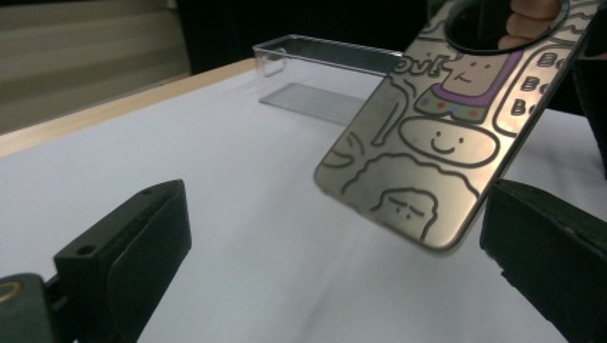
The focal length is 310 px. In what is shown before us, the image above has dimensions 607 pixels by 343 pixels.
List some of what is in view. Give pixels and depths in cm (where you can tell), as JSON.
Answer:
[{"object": "case", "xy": [437, 135], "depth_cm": 14.6}, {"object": "box", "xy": [337, 57]}]

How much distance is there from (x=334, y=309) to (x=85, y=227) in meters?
0.191

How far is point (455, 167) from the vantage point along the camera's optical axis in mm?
134

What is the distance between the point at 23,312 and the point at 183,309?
0.488 ft

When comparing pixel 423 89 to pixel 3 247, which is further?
pixel 3 247

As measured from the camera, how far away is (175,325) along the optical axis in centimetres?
17.4

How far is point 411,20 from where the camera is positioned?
92.7 centimetres

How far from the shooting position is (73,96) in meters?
1.340

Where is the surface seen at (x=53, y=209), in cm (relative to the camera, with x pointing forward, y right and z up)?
(24.5, -19.9, -3.0)

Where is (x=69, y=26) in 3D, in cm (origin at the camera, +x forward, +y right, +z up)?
(123.7, -94.1, 58.5)

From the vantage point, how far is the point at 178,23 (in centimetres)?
164.9

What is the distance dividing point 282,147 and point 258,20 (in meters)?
1.178

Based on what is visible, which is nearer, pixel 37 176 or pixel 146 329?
pixel 146 329

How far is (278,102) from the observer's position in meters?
0.413

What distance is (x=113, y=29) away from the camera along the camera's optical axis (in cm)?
138.2

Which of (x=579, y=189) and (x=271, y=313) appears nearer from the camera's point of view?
(x=271, y=313)

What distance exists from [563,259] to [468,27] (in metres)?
0.165

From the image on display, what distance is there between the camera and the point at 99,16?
131.6 cm
